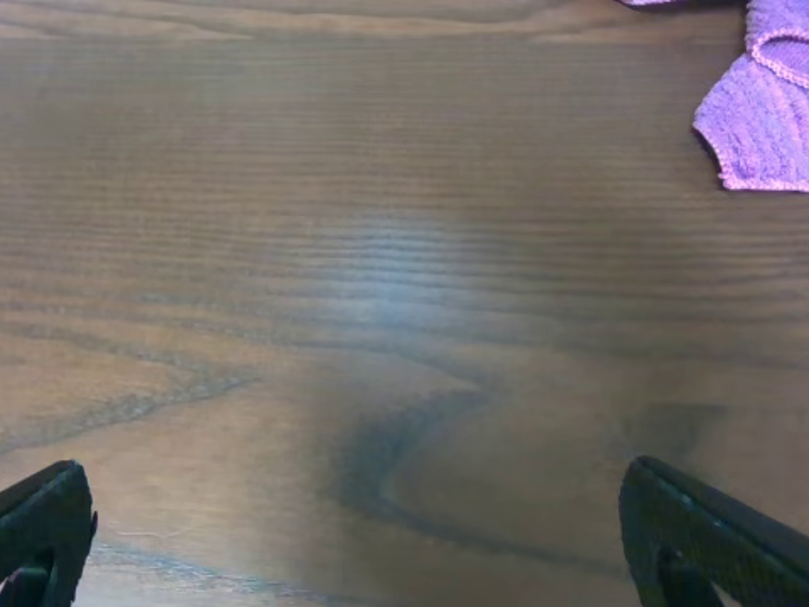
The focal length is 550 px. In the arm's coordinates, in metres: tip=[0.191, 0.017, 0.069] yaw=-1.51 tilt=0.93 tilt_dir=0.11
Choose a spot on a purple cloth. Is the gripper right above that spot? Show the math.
Purple cloth: at (792, 123)
Where the gripper would land: (363, 544)
Offset right in the picture: about 0.178 m
Offset up in the picture: about 0.157 m
Picture right, in the arm's axes = (cos(yaw), sin(yaw)) = (cos(-1.51), sin(-1.51)) = (0.061, -0.998)
Picture up, in the arm's axes = (-sin(yaw), cos(yaw)) = (0.998, 0.061)
Move = offset right * picture right + offset up * picture up = 0.178 * (0.061, -0.998) + 0.157 * (0.998, 0.061) = (0.168, -0.168) m
New position = tip + move = (0.191, 0.017) + (0.168, -0.168) = (0.359, -0.151) m
Distance to move = sqrt(0.168^2 + (-0.168)^2) = 0.238 m
Lined up (within 0.02 m)? 0.238 >= 0.02, so no
